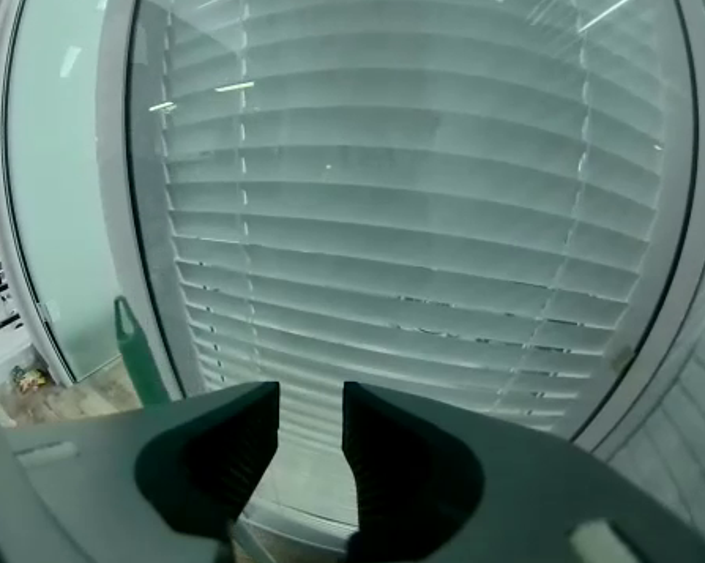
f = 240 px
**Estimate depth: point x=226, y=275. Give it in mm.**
170 millimeters.

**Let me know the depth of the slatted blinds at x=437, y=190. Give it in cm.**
I'd say 12.6 centimeters.

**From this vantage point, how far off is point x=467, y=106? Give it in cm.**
Maybe 10.6 centimeters.

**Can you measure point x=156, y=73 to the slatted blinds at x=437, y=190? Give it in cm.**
They're about 22.0 centimeters apart.

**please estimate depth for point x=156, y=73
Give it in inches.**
The camera is 4.1 inches from point x=156, y=73.

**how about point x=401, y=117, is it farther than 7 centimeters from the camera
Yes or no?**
yes

